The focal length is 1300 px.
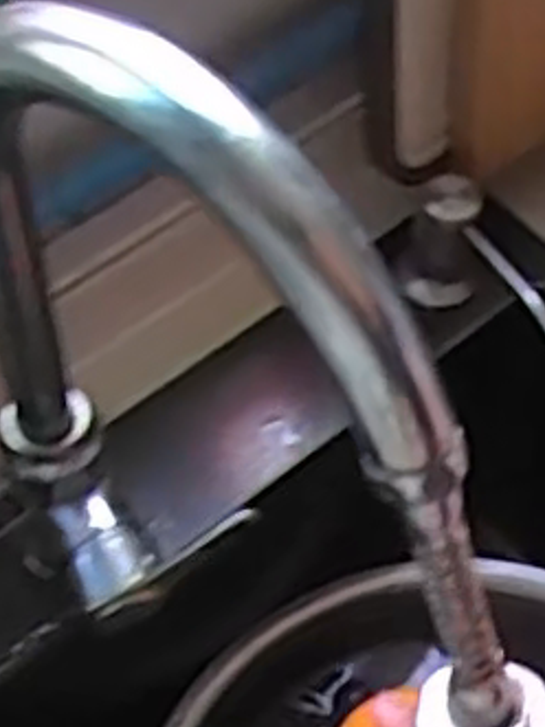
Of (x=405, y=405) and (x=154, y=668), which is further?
(x=154, y=668)

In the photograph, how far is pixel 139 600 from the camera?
499 millimetres

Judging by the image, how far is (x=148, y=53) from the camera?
0.29 meters

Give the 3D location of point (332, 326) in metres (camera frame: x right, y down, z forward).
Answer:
(0.013, -0.008, 0.288)

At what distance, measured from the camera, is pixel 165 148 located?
293 mm

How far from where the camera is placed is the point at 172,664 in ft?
2.25

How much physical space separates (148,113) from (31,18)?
0.147 feet

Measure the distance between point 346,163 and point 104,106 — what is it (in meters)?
0.37

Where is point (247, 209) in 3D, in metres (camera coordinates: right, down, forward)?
(-0.005, -0.033, 0.286)

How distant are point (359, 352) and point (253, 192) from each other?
0.136ft

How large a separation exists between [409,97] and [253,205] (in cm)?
34.9

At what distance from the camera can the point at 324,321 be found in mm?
288

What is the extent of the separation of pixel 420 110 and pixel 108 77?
13.64 inches

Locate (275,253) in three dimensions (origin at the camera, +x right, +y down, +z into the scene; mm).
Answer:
(1, -23, 285)

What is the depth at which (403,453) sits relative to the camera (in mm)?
299

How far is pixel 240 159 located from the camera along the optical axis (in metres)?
0.28

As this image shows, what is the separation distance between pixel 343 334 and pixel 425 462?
3.7 cm

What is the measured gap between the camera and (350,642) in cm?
68.9

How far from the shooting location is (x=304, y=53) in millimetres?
569
